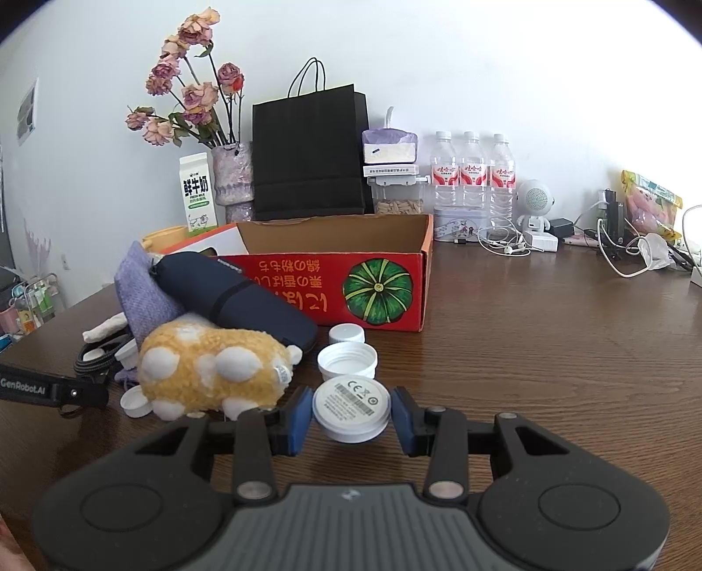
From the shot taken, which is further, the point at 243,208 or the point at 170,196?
the point at 170,196

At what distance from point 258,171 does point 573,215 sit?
73.8 centimetres

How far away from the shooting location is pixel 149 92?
1.773ft

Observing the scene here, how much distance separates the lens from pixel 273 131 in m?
0.619

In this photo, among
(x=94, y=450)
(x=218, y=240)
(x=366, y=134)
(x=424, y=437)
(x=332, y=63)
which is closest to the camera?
(x=424, y=437)

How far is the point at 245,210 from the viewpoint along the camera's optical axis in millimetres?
723

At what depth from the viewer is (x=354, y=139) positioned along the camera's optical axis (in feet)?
1.885

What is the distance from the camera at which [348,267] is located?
10.54 inches

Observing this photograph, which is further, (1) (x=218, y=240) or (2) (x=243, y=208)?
(2) (x=243, y=208)

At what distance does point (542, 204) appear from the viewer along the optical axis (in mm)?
571

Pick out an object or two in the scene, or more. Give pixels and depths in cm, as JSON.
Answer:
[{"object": "white round disc", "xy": [351, 408], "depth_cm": 13.5}, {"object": "black paper bag", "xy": [309, 153], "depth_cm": 61.8}, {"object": "navy case", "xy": [238, 298], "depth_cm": 23.0}, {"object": "plush toy", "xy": [210, 374], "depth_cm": 17.3}]

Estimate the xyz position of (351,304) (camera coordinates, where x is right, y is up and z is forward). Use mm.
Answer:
(0, 11, 283)

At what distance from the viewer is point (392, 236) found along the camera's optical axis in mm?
470

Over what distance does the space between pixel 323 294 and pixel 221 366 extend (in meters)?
0.134

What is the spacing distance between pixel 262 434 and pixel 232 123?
0.818m

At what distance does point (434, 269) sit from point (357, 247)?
0.124m

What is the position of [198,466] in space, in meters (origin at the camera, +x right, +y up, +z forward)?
(-0.038, -0.037, 0.069)

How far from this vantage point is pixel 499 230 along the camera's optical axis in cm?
60.2
